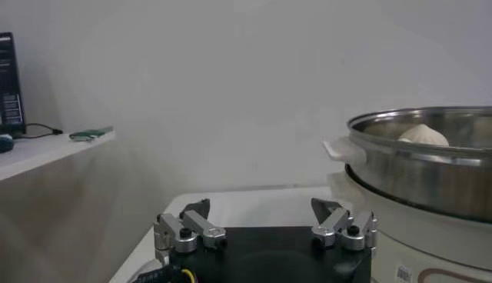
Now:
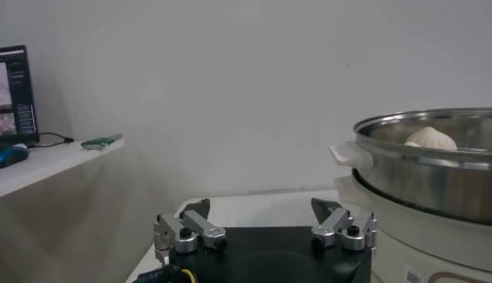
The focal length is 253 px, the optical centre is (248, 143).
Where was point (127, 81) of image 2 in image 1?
[119, 72]
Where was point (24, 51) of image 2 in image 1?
[10, 38]
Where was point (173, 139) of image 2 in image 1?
[165, 133]
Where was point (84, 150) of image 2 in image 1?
[72, 142]
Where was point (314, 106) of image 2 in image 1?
[309, 102]
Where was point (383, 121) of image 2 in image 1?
[377, 117]
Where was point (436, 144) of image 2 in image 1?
[429, 141]
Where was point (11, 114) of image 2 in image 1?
out of view
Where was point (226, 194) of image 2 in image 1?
[218, 189]
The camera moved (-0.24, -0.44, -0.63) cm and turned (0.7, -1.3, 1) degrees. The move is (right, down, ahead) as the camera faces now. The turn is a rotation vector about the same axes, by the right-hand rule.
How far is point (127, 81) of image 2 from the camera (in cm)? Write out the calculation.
Same point in image 1: (119, 72)
Lens distortion: small
Without the rotation = (119, 72) rotated by (-0.7, 1.3, -1) degrees = (125, 78)
Disparity in y = 78 − 81 = -3 px, too small to triangulate
Estimated depth ≈ 69.0 cm
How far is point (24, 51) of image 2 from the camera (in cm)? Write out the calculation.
Same point in image 1: (10, 38)
Lens distortion: small
Without the rotation = (10, 38) rotated by (-0.7, 1.3, -1) degrees = (20, 48)
Disparity in x = 20 − 24 = -4 px, too small to triangulate
Estimated depth ≈ 65.3 cm
